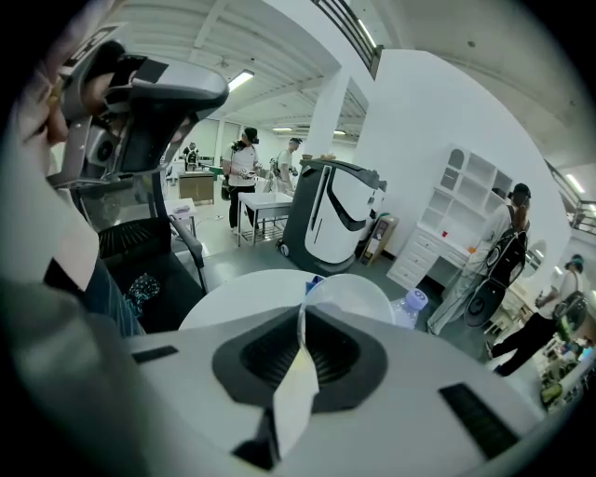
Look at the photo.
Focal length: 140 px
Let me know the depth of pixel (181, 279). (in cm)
47.0 centimetres

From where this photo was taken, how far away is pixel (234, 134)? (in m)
4.581 metres

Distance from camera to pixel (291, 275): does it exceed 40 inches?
no

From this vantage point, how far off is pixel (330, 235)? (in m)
1.110 metres

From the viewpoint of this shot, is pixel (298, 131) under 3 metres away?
no

